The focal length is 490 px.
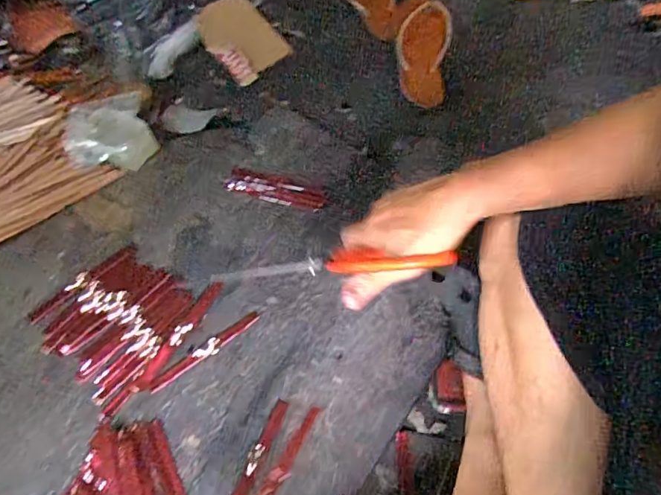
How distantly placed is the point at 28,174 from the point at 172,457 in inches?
18.40

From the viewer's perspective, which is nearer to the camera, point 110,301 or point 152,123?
point 110,301

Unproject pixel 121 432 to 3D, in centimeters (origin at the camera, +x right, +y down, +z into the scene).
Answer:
(-22.0, 19.5, 51.6)

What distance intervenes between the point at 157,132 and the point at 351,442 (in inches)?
20.89

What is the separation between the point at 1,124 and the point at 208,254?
16.04 inches

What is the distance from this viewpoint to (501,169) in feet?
1.276

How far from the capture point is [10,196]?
0.692 meters

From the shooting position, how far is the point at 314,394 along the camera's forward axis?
1.768 ft

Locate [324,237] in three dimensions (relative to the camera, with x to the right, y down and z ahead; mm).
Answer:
(-8, -12, 628)

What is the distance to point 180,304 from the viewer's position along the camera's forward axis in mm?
589

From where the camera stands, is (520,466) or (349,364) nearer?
(520,466)

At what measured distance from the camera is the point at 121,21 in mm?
833

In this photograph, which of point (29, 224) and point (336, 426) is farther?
point (29, 224)

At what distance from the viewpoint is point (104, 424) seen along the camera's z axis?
0.520 metres

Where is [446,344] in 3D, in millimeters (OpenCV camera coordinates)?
(133, 110, 559)

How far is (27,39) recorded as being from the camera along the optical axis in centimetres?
81.8

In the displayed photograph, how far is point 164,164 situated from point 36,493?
1.430 feet

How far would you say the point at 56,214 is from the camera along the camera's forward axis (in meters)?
0.693

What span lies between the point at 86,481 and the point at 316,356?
0.262 metres

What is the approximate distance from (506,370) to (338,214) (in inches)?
11.50

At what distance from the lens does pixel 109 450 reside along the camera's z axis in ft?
1.654

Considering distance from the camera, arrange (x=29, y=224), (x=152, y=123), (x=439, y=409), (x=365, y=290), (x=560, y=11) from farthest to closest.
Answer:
1. (x=560, y=11)
2. (x=152, y=123)
3. (x=29, y=224)
4. (x=439, y=409)
5. (x=365, y=290)

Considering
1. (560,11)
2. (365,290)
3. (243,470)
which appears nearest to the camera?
(365,290)
